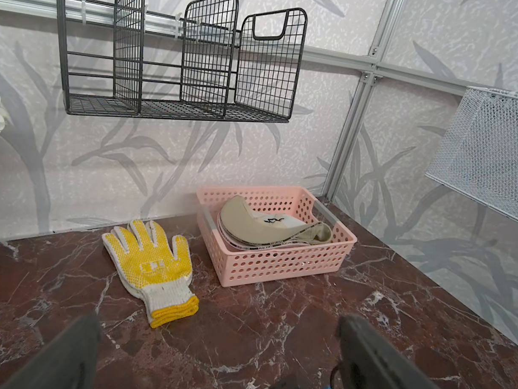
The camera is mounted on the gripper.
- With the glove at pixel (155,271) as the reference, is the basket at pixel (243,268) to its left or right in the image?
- Right.
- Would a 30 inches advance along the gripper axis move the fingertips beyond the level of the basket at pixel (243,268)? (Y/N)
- Y.
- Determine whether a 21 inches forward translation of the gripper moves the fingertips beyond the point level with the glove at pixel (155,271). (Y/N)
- Y.
